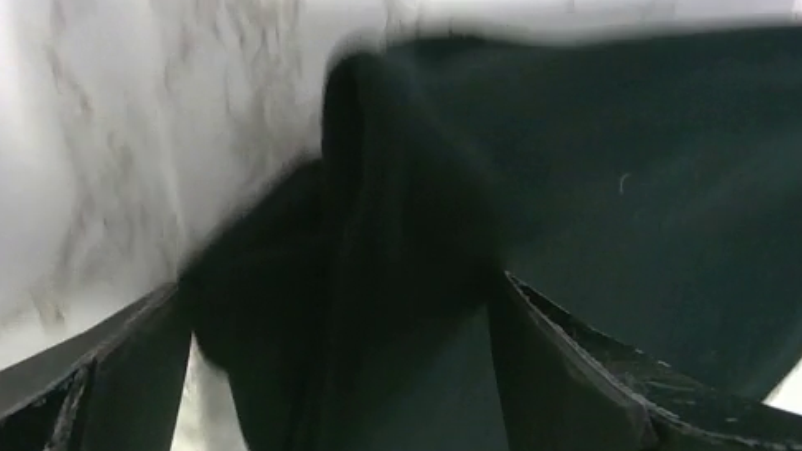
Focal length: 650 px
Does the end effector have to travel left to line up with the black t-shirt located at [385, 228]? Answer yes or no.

no

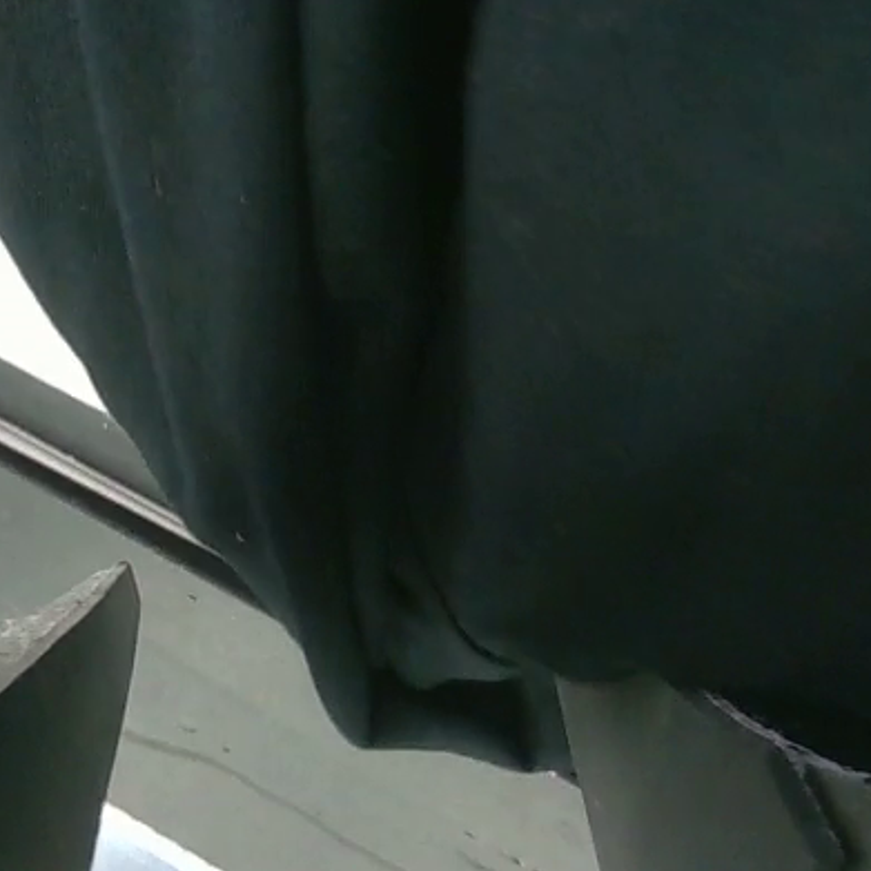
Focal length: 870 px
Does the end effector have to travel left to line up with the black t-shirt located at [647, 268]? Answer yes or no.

no

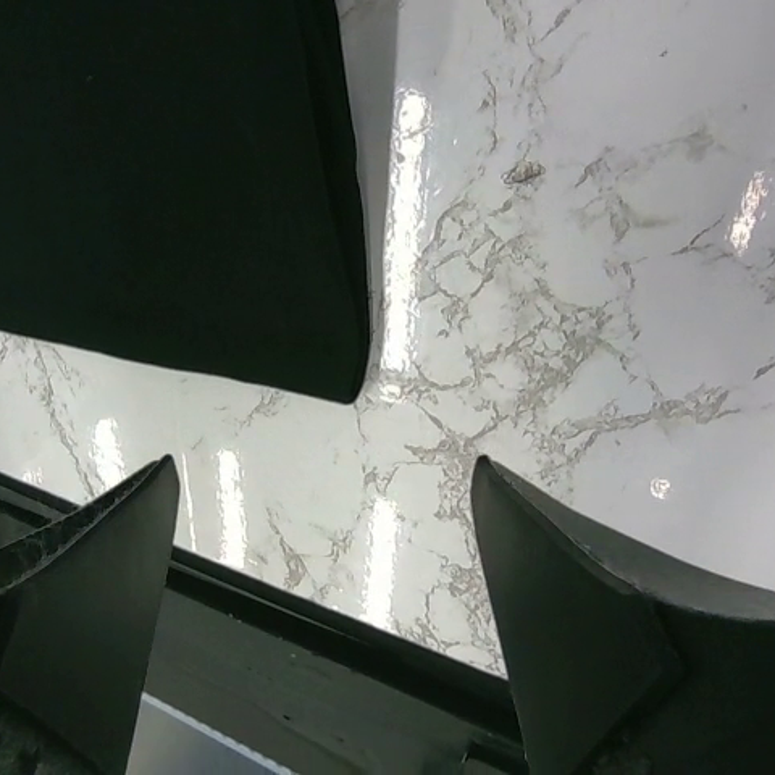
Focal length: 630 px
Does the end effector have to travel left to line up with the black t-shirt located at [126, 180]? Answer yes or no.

yes

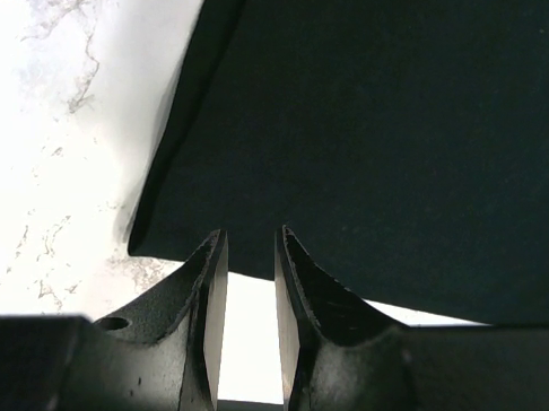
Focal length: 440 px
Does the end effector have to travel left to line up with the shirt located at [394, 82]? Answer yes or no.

no

